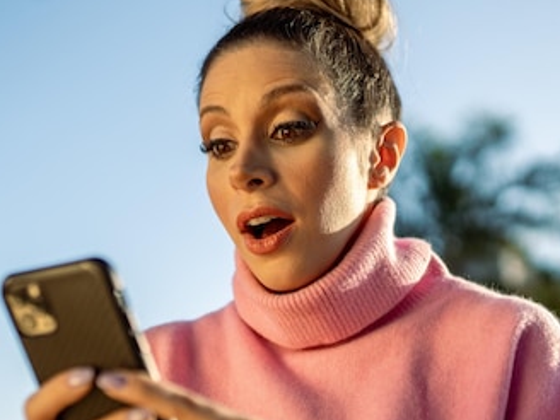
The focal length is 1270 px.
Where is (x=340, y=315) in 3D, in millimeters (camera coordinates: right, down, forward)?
(81, 141, 1710)

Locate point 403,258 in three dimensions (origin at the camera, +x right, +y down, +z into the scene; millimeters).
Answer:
(174, 69, 1793)

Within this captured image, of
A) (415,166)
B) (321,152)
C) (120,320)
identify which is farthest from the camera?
(415,166)

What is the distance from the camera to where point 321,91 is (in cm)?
174

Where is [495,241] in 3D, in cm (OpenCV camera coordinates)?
(448, 66, 2650)

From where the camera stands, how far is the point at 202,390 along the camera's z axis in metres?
1.87

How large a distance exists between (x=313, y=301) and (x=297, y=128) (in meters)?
0.23

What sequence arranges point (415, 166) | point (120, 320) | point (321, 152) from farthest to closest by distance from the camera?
point (415, 166), point (321, 152), point (120, 320)

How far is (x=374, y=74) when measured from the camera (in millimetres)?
1852

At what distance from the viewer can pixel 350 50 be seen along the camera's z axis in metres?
1.83

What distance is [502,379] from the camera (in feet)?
5.39

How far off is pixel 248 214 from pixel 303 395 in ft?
0.85

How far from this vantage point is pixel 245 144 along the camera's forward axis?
1712 mm

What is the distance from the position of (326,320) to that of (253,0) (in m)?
0.54

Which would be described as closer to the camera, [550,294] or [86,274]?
[86,274]

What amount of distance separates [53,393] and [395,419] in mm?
541

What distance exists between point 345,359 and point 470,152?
83.9ft

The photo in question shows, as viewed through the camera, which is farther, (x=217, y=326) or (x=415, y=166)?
(x=415, y=166)

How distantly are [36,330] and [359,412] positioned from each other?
0.51 metres

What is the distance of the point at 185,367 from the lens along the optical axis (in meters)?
1.91

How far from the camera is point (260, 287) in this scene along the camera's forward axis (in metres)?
1.75

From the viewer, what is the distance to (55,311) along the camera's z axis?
1.38 metres

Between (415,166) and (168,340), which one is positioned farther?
(415,166)
